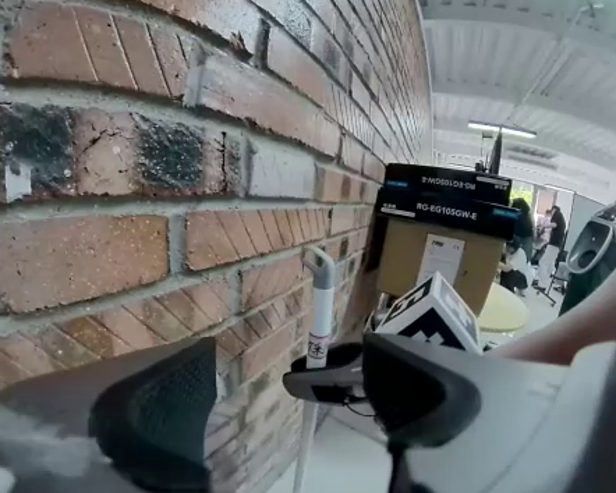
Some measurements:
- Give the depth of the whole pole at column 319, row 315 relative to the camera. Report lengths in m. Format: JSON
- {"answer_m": 0.200}
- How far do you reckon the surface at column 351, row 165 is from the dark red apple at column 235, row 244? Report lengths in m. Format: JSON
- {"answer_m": null}
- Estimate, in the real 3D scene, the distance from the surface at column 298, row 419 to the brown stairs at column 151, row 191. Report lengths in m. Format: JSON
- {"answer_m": null}
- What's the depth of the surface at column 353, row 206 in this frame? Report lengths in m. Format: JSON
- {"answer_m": 0.424}
